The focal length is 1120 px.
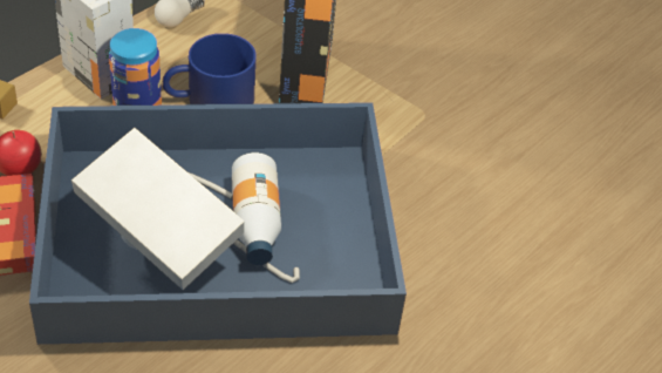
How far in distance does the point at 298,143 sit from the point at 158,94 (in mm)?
193

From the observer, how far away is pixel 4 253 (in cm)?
127.1

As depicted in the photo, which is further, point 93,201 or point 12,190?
point 12,190

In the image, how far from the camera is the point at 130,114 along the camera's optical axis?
54.42 inches

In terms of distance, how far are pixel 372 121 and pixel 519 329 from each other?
0.31 metres

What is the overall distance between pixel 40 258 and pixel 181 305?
16.3 cm

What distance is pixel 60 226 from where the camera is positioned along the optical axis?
1335 mm

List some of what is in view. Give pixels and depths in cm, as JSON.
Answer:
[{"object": "bottle", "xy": [257, 204], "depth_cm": 130.9}, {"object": "box", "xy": [309, 8], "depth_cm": 137.5}, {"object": "mug", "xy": [219, 62], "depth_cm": 151.9}]

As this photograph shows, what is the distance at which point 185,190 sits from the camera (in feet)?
4.13

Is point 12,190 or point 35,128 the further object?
point 35,128

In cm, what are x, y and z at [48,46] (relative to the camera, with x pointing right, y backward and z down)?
(-71.6, -281.1, -35.5)

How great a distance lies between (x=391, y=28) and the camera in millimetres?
1640

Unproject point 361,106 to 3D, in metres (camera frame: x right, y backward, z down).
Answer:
(0.038, -1.412, -0.101)

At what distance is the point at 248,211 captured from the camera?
130.4cm

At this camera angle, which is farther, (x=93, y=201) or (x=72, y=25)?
(x=72, y=25)

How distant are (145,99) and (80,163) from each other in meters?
0.12

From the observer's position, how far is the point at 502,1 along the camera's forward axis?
1.70 m

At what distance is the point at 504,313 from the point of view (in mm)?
1303
